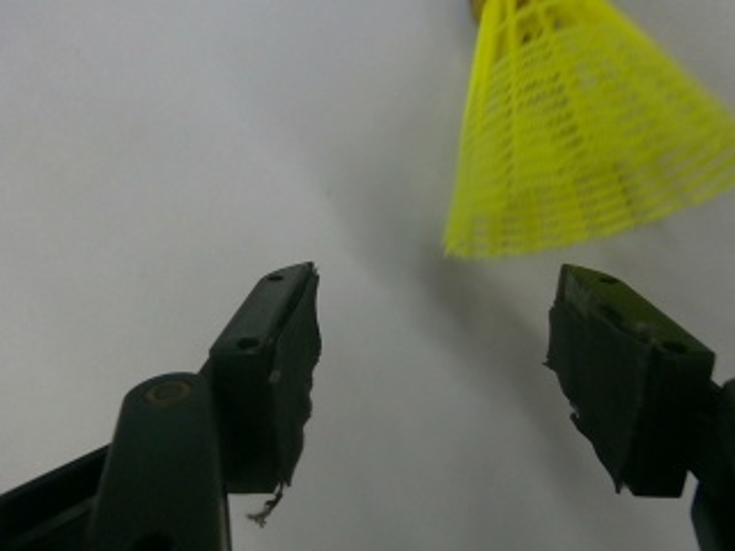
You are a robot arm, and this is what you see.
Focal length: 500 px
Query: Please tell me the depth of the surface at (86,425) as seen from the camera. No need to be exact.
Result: 16 cm
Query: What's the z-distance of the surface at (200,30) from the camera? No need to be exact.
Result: 14 cm
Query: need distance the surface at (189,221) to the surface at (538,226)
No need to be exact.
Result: 10 cm
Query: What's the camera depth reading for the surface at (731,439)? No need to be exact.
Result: 6 cm
